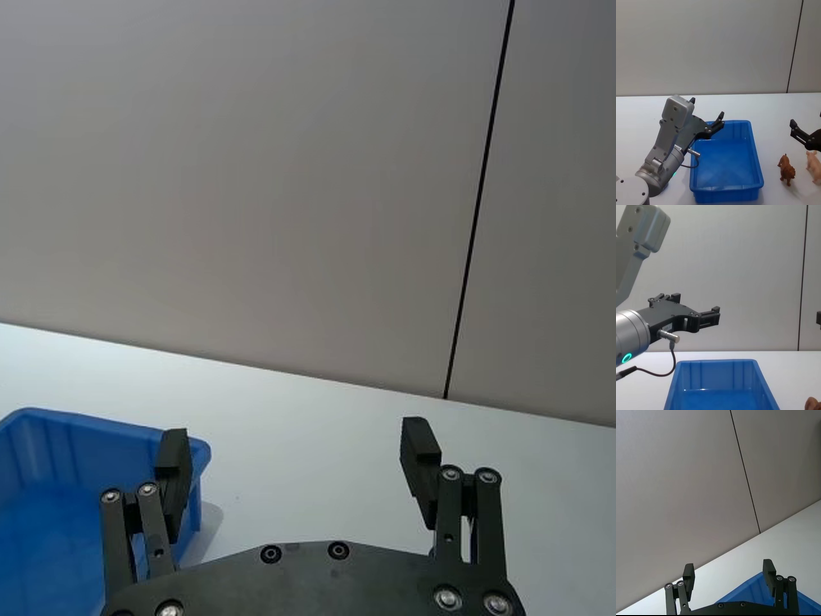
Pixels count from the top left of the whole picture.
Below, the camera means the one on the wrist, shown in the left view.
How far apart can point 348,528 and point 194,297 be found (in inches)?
13.53

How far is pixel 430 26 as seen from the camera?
0.47 meters

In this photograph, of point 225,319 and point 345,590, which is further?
point 225,319

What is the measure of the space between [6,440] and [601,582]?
46.7 cm

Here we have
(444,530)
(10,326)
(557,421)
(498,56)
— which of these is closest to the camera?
(444,530)

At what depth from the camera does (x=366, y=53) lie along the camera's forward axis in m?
0.49

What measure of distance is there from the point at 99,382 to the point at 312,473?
287mm

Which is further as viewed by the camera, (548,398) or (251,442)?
(548,398)

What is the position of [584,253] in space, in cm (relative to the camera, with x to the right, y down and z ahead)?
(27.1, -5.4, 50.9)

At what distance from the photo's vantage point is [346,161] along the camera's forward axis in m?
0.53

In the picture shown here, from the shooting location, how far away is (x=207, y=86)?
535 mm

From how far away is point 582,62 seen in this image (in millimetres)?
451

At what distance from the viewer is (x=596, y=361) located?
0.55m

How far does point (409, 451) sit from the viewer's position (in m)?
0.16

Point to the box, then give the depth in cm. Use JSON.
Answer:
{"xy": [0, 500], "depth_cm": 39.1}

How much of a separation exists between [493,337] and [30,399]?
20.40 inches

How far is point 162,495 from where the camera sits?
138mm

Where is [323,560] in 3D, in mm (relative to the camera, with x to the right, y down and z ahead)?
(3, 52, 103)
